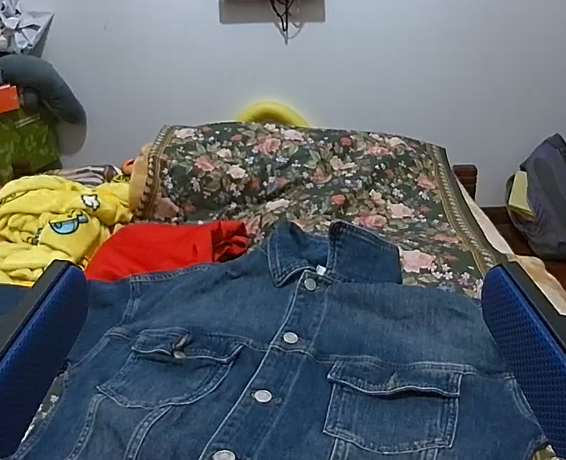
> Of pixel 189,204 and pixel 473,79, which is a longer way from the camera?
pixel 473,79
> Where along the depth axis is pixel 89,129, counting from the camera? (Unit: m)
1.93
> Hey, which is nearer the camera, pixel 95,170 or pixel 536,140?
pixel 95,170
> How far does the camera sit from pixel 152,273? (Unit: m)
0.64
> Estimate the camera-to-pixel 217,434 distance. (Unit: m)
0.35
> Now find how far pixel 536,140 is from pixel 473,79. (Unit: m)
0.38
